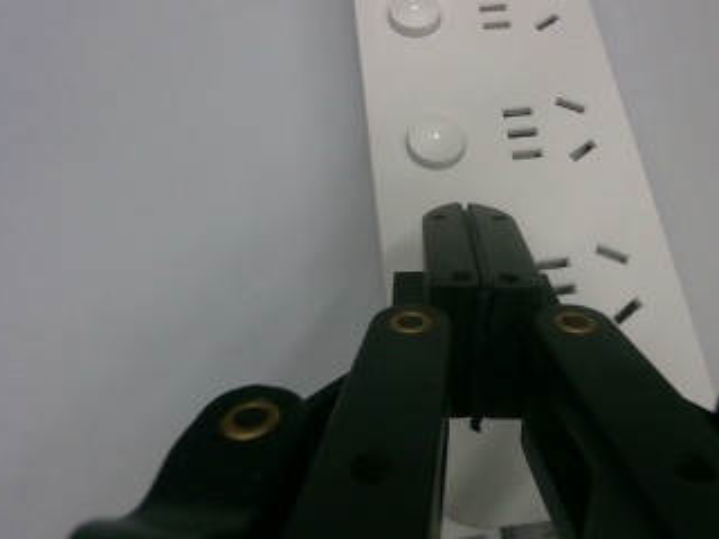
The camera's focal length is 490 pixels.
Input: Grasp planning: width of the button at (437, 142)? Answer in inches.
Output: 0.6
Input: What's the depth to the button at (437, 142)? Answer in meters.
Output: 0.124
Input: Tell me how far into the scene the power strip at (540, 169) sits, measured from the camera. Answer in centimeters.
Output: 12.3
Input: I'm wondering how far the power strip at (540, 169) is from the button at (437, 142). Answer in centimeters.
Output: 2.7
